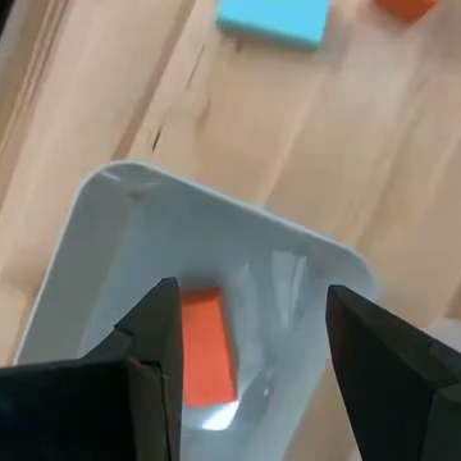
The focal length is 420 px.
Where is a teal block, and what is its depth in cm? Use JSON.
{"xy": [287, 21], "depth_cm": 22.9}
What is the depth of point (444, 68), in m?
0.247
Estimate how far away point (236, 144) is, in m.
0.251
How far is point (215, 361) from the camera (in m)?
0.235
